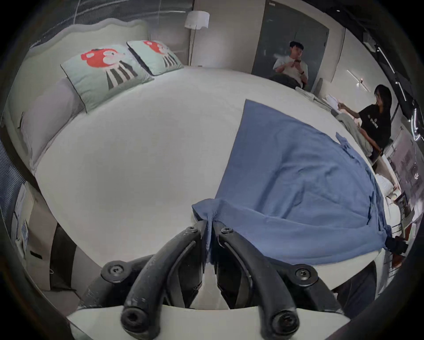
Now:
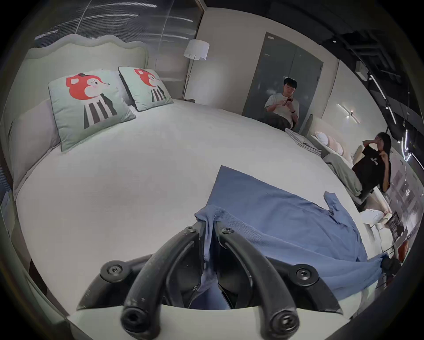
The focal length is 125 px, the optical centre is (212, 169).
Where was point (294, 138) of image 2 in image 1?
[305, 95]
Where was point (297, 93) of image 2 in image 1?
[305, 57]
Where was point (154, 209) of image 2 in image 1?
[199, 121]
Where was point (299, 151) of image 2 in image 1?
[310, 104]
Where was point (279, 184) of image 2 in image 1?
[296, 117]
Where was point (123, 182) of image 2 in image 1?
[164, 111]
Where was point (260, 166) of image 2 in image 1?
[277, 105]
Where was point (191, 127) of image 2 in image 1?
[210, 80]
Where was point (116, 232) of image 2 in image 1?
[166, 139]
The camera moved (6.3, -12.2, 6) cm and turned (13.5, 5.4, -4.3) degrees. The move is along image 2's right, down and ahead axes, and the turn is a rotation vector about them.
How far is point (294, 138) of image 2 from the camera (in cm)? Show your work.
Same point in image 1: (305, 95)
Lens distortion: too large to triangulate
Estimated depth ≈ 95.1 cm
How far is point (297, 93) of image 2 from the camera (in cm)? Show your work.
Same point in image 1: (305, 57)
Lens distortion: too large to triangulate
Estimated depth ≈ 196.8 cm
